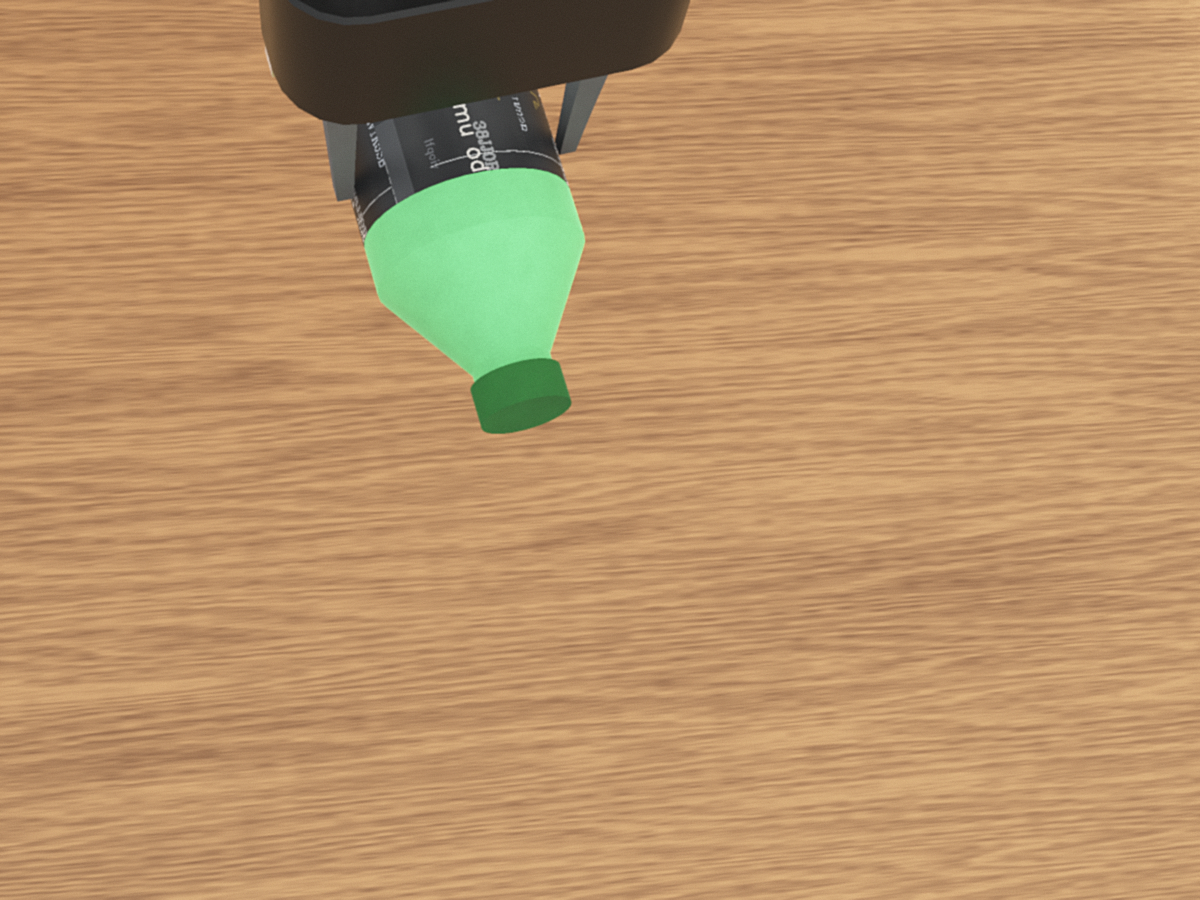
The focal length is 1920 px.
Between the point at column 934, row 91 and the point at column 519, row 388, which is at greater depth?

the point at column 934, row 91

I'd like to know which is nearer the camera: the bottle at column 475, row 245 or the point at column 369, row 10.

the point at column 369, row 10

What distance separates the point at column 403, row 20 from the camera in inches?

18.9 inches

